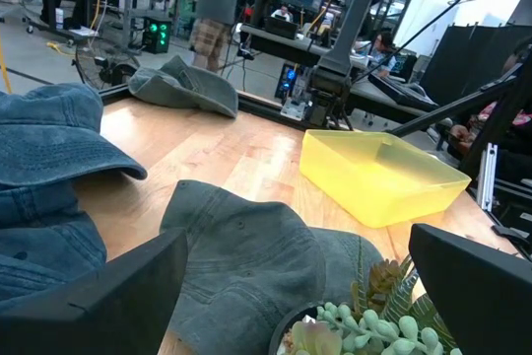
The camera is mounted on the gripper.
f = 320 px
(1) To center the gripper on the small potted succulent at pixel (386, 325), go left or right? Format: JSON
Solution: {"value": "right"}
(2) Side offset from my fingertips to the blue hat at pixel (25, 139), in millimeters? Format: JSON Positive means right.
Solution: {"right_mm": -200}
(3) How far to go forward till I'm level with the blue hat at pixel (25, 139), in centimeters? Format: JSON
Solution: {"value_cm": 14.7}
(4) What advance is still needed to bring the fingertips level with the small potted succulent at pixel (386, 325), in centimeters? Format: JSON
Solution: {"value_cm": 1.8}
